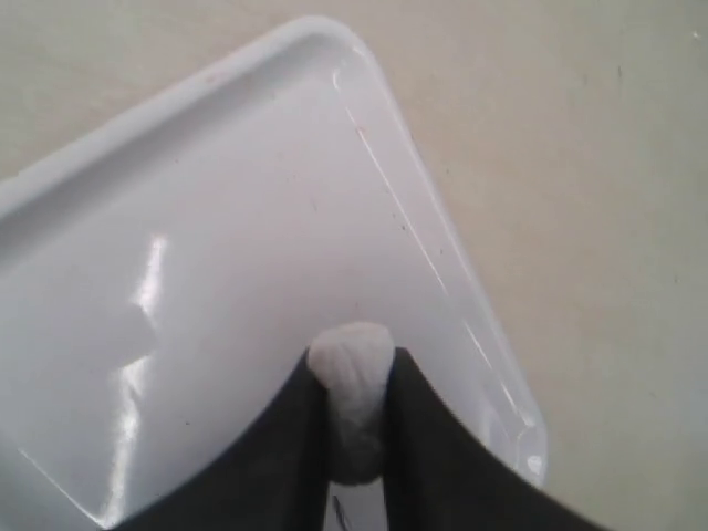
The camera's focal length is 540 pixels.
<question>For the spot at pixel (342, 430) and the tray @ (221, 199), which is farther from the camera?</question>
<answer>The tray @ (221, 199).</answer>
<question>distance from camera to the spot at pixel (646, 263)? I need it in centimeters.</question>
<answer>42.1 centimeters.</answer>
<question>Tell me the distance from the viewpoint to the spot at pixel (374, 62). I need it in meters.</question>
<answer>0.235 meters.</answer>
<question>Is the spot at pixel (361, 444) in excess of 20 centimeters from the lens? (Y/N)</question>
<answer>N.</answer>
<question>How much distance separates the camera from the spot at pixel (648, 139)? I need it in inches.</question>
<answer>17.0 inches.</answer>
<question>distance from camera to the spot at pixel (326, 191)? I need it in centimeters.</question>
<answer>20.8 centimeters.</answer>
